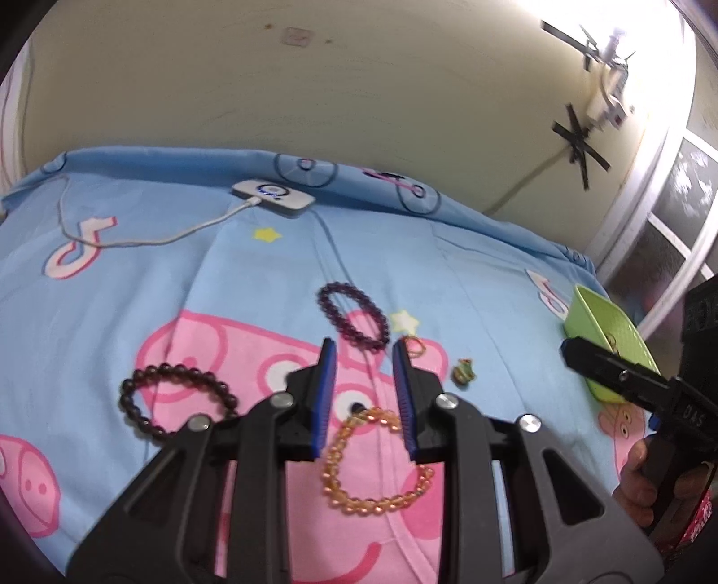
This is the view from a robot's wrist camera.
depth to the white charger puck at pixel x=273, y=198:
29.6cm
depth to pixel x=570, y=141:
35.0cm
depth to the small green trinket at pixel x=463, y=372:
19.1cm
depth to the cream wall at pixel x=359, y=81:
27.8cm
depth to the blue cartoon-pig sheet at pixel x=225, y=279:
19.7cm
depth to pixel x=567, y=190:
42.4cm
distance camera to pixel x=429, y=301:
25.6cm
